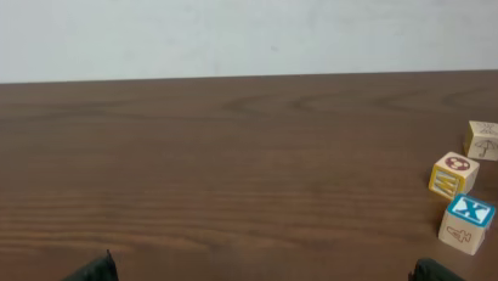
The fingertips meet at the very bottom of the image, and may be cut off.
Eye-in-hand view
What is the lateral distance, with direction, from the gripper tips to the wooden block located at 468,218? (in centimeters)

15.3 centimeters right, more or less.

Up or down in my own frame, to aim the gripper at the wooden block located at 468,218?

Move down.

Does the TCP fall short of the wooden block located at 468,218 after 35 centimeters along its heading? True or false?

false

